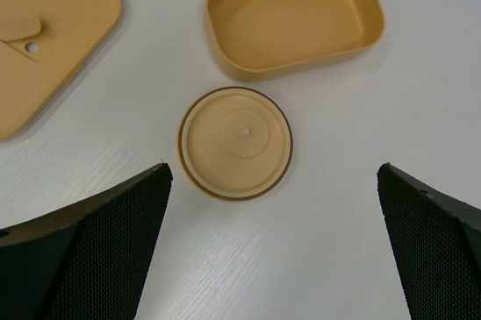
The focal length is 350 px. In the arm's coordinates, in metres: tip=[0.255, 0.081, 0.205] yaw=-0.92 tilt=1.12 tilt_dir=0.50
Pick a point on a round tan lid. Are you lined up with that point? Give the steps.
Round tan lid: at (234, 139)
Spot straight below the gripper: (216, 186)
Offset right in the picture ≈ 0.016 m
Offset up in the picture ≈ 0.044 m
Picture right, in the arm's axes = (cos(yaw), sin(yaw)) = (cos(-0.92), sin(-0.92)) = (0.606, -0.796)
Picture up, in the arm's axes = (-sin(yaw), cos(yaw)) = (0.796, 0.606)
Move = offset right × picture right + offset up × picture up = 0.016 × (0.606, -0.796) + 0.044 × (0.796, 0.606) = (0.045, 0.014) m
Target = tip + move = (0.255, 0.081) + (0.045, 0.014) = (0.300, 0.095) m
Distance to move = √(0.045² + 0.014²) = 0.047 m
Lined up (within 0.02 m)? 0.047 ≥ 0.02, so no
